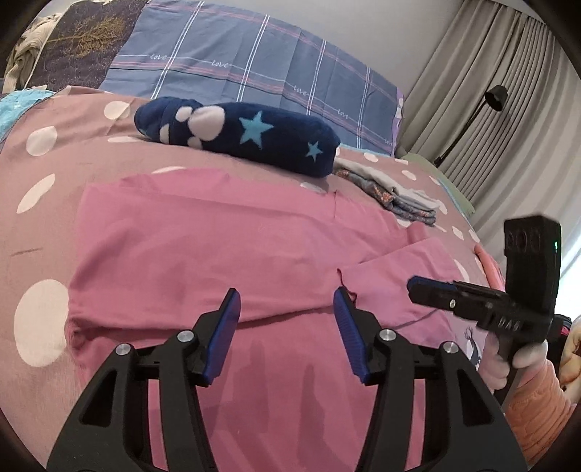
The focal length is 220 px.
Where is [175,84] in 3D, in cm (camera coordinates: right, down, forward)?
(-39.1, -52.5, 57.2)

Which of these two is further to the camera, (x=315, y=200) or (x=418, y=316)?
(x=315, y=200)

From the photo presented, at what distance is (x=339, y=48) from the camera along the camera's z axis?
0.82 m

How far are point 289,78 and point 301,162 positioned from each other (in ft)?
2.29

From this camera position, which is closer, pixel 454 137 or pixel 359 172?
pixel 359 172

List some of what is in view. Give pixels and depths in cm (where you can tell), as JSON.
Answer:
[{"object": "pink long-sleeved shirt", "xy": [217, 236], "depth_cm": 19.3}, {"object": "floor lamp", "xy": [495, 96]}, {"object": "plaid pillow", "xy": [254, 69], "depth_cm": 68.6}]

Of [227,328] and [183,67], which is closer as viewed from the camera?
[227,328]

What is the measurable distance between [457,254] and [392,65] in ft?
4.38

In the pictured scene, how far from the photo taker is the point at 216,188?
0.24m

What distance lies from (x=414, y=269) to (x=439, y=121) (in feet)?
4.54

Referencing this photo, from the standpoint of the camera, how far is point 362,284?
22.4 centimetres

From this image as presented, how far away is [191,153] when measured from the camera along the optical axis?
276 mm

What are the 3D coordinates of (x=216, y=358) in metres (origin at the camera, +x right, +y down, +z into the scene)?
(-0.027, 0.047, 0.072)

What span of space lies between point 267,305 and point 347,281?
9.3 cm

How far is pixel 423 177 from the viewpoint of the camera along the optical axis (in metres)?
0.81

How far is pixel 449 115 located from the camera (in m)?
1.01

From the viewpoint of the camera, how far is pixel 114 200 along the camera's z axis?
16.0 cm

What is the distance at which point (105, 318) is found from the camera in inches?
3.98
